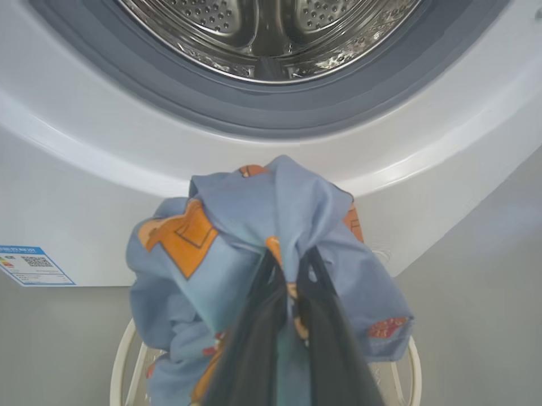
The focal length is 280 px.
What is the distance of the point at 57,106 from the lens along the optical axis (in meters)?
0.204

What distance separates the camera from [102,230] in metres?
0.306

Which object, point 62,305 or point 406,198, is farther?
point 62,305

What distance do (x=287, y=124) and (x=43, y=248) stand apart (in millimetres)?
297

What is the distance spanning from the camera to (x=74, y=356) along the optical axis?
1.220 ft

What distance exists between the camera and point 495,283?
54.4 cm

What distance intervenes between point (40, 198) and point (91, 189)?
0.047 meters

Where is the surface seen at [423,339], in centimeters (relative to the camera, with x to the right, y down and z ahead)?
(25.5, 23.1, 45.0)

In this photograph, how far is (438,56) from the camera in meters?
0.198

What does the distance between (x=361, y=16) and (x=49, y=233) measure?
1.677ft

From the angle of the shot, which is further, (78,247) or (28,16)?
(78,247)

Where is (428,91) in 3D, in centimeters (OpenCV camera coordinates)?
(13.3, -9.6, 22.3)

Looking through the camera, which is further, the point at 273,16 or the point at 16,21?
the point at 273,16

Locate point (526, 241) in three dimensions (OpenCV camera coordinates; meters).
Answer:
(0.643, 0.098, 0.638)

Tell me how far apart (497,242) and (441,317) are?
0.292m

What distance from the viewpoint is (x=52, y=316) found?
0.396m

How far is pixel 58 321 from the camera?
39.3 cm

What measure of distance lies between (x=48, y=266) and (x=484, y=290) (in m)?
0.729

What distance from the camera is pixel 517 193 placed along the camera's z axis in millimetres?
753

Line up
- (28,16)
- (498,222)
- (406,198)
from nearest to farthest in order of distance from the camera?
(28,16) < (406,198) < (498,222)

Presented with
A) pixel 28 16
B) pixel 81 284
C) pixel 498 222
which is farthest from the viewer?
pixel 498 222

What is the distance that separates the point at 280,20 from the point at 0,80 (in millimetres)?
388

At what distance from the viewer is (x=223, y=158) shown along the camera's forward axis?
0.262 m
